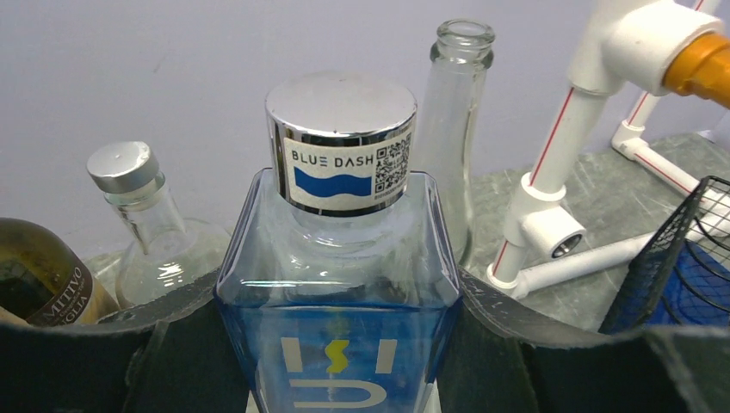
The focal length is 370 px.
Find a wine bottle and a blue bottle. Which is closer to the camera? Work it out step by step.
Wine bottle: pixel (52, 292), depth ~ 22.0 cm
Blue bottle: pixel (338, 290), depth ~ 8.2 cm
Depths: 8.2 < 22.0
Closer to the camera: blue bottle
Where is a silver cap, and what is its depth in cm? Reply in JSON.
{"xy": [122, 167], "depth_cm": 19.7}
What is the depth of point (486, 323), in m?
0.074
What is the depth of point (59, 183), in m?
0.391
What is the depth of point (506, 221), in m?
0.326
